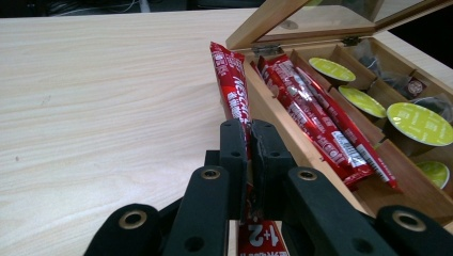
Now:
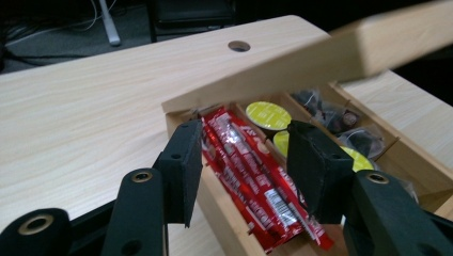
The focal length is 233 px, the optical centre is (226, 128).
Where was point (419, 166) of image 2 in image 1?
out of view
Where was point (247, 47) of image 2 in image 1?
[296, 26]
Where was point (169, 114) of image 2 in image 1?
[232, 52]
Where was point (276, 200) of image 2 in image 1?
[343, 141]
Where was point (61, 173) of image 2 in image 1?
[113, 103]
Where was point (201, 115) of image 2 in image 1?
[264, 58]
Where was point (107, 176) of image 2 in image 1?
[157, 112]
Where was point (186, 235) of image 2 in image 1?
hidden
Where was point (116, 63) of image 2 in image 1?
[167, 21]
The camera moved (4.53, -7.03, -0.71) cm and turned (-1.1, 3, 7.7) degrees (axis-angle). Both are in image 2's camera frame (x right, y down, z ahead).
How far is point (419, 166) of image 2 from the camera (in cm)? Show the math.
Match in image 1: out of view, so can't triangulate
Estimated depth ≈ 25.2 cm
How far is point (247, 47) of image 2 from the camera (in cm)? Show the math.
Match in image 1: (296, 26)
Lens distortion: small
Without the rotation = (296, 26) rotated by (1.1, -3, -7.7) degrees = (269, 14)
Parallax in y = 14 − 47 = -33 px
Pixels from centre = 14 − 128 = -114 px
Depth = (focal length × move down − pixels from centre × move ahead) ÷ parallax = (233 × (-7.03) − (-114) × (-0.71)) ÷ (-33) = (-1637.99 − 80.94) ÷ (-33) = -1718.93 ÷ (-33) = 52.1 cm
